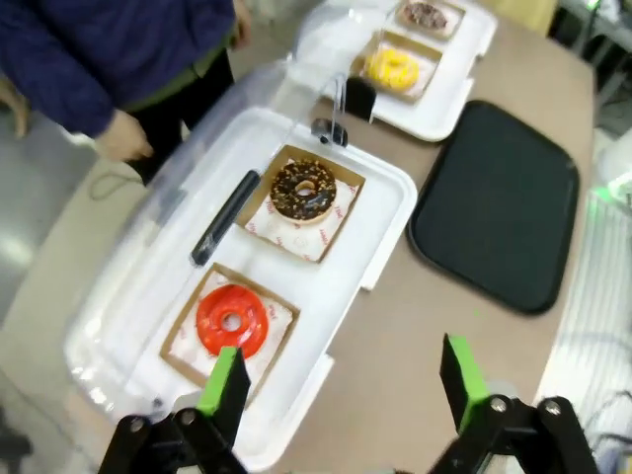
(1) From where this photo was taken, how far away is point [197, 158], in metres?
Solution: Roughly 0.335 metres.
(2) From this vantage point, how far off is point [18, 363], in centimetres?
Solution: Roughly 125.5 centimetres.
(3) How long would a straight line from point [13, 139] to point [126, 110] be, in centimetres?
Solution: Roughly 205.4 centimetres.
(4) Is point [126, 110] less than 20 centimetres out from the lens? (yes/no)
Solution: No.
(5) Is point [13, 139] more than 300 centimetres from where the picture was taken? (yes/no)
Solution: No.
